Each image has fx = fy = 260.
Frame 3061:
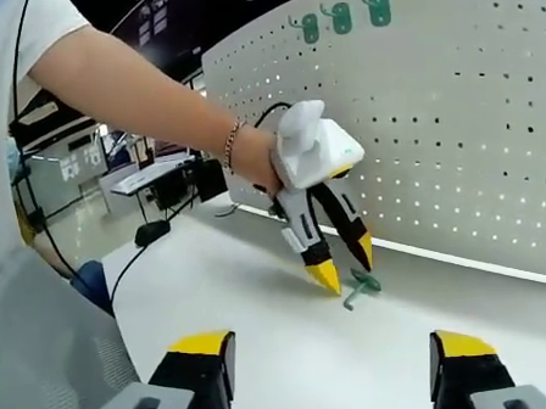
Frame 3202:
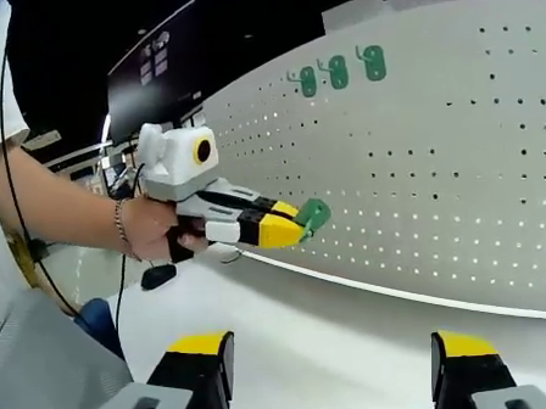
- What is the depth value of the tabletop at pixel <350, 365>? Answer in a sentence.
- The tabletop at pixel <350, 365> sits 23 cm from the camera.
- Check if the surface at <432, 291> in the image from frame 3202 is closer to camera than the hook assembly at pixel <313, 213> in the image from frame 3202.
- Nope
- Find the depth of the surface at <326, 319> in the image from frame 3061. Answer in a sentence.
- Looking through the camera, the surface at <326, 319> in the image from frame 3061 is about 25 cm away.
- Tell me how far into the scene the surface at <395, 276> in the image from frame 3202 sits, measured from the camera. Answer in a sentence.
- The camera depth at the surface at <395, 276> in the image from frame 3202 is 32 cm.
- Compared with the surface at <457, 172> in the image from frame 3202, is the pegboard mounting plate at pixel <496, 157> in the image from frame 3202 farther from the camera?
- Nope
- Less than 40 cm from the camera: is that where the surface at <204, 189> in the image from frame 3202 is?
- Yep
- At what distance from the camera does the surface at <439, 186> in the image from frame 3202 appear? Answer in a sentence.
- The camera sees the surface at <439, 186> in the image from frame 3202 at a depth of 24 cm.
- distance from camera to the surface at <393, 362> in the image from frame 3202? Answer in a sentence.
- The camera is separated from the surface at <393, 362> in the image from frame 3202 by 22 cm.
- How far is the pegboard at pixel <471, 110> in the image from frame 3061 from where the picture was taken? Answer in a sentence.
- From where the picture was taken, the pegboard at pixel <471, 110> in the image from frame 3061 is about 19 cm away.
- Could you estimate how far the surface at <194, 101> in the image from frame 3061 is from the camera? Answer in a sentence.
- The distance from the camera to the surface at <194, 101> in the image from frame 3061 is 25 cm.
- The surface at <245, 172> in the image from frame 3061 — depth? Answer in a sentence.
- From where the picture was taken, the surface at <245, 172> in the image from frame 3061 is about 29 cm away.
